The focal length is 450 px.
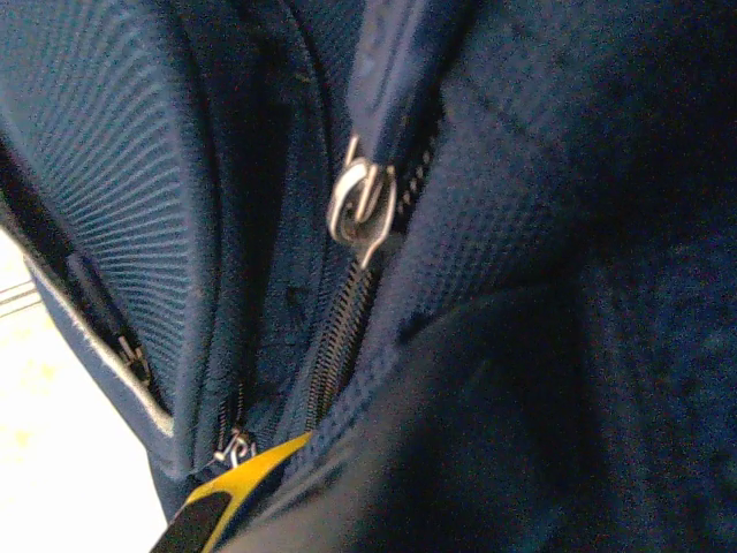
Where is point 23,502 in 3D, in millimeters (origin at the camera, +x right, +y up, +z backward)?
(-476, -313, -609)

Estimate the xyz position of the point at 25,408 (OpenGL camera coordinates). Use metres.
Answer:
(-0.506, -0.198, -0.649)

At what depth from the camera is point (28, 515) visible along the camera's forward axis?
1.988 feet

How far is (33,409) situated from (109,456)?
0.421 ft

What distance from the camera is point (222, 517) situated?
5.7 cm

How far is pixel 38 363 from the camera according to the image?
67.5 cm

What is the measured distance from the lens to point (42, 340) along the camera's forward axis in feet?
2.259

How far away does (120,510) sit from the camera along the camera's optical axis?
0.646 meters

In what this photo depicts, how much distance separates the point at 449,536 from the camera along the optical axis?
0.058 metres

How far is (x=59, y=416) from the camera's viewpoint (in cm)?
66.1

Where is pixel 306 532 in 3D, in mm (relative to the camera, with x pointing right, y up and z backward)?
(-9, -33, -57)

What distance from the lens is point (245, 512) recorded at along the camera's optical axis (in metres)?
0.059

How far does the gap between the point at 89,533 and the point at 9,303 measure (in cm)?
35.6

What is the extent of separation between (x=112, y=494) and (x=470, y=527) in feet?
2.516

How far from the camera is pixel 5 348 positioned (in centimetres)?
66.6
